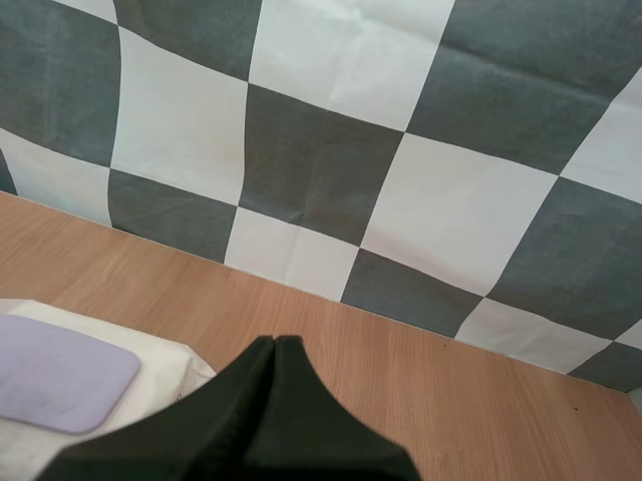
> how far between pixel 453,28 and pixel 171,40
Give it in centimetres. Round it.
Approx. 26 cm
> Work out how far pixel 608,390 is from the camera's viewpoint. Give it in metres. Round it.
Approx. 0.51 m
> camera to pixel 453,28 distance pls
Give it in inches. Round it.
Approx. 12 in
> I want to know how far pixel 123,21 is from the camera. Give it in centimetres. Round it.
Approx. 37 cm
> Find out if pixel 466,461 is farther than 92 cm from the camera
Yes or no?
No
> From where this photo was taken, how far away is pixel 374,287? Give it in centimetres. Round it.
Approx. 49 cm
